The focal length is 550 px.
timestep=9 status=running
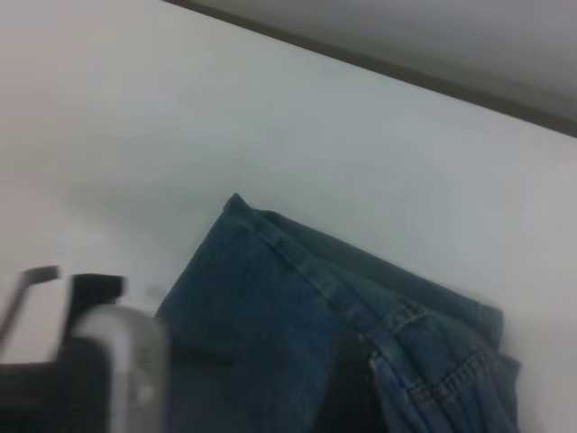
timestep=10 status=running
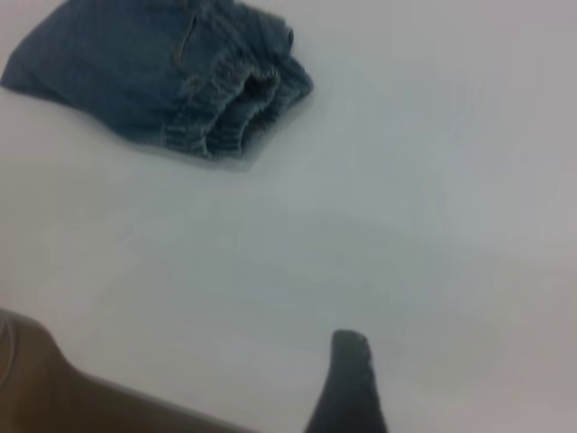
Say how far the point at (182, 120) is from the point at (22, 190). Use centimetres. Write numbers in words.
sixteen centimetres

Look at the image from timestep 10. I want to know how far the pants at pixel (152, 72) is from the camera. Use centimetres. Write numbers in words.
fifty-four centimetres

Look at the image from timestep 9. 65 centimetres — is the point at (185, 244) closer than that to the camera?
yep

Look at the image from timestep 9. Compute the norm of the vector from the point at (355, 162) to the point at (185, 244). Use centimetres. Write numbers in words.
fifteen centimetres

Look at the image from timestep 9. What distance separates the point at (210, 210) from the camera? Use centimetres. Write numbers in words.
forty-five centimetres

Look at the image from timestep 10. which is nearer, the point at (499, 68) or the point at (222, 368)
the point at (222, 368)

